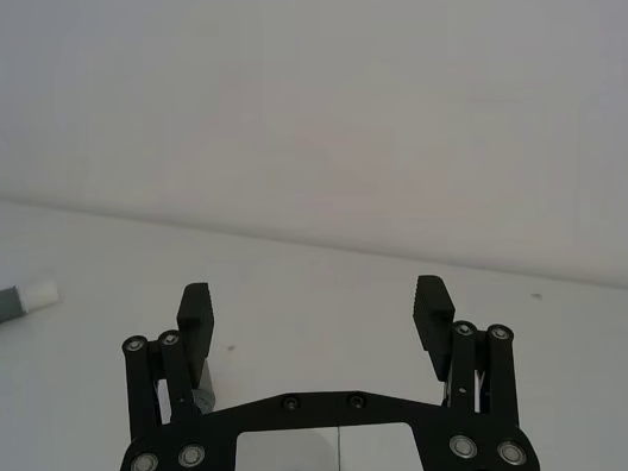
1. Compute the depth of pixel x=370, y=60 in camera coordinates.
Close to 15.4 inches.
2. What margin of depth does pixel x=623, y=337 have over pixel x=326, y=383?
It's 2.6 inches farther away.
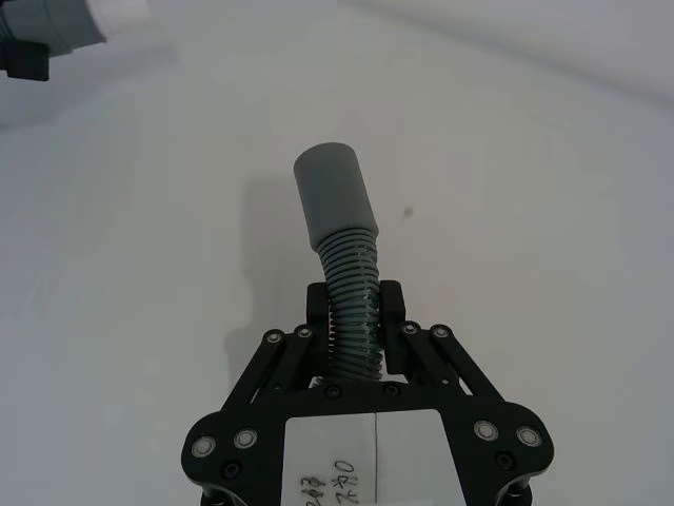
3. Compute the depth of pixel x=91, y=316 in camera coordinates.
Close to 8.0 inches.
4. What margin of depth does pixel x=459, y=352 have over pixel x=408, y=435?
It's 1.5 inches farther away.
